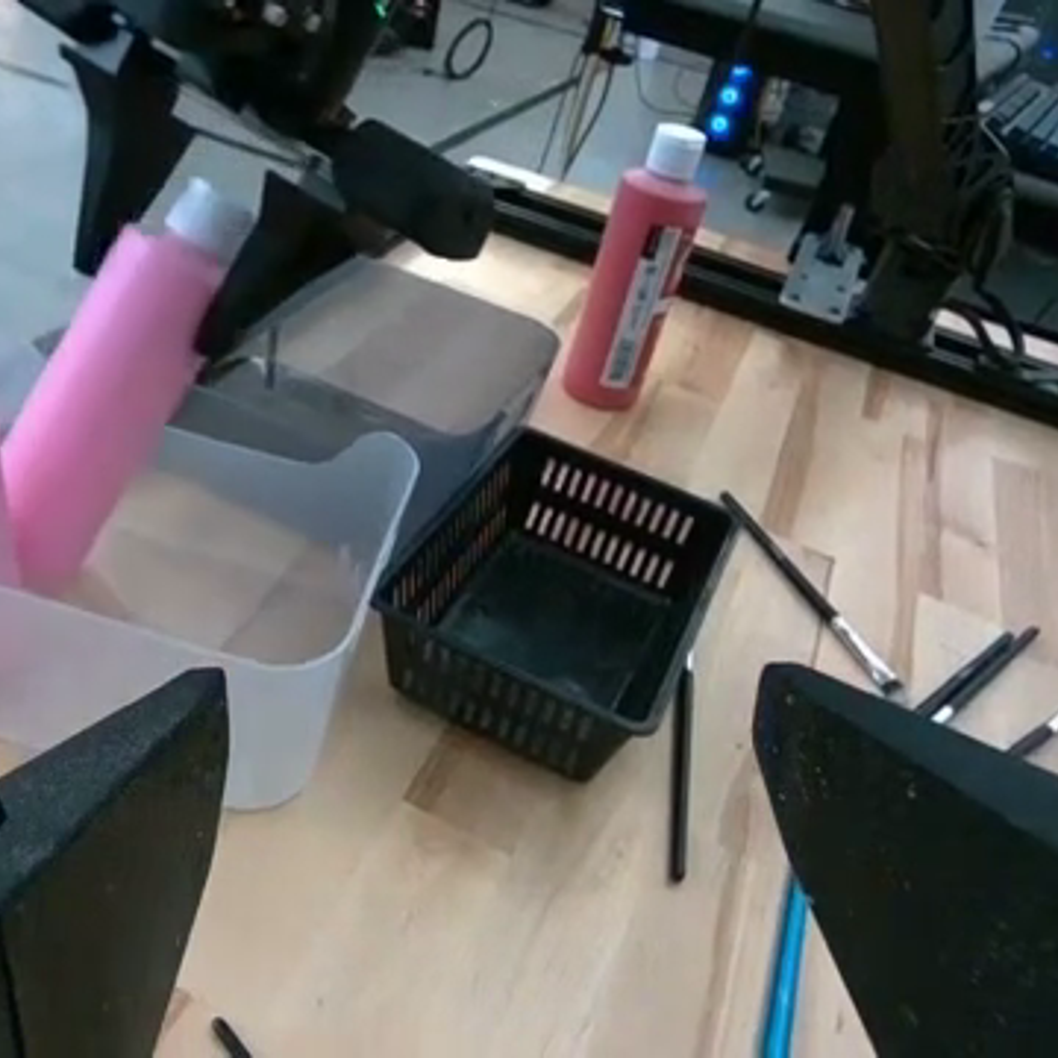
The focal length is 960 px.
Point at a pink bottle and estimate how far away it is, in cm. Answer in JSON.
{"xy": [113, 371], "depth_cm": 34.3}
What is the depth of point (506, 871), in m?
0.33
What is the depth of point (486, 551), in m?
0.45
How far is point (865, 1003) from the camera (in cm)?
8.6
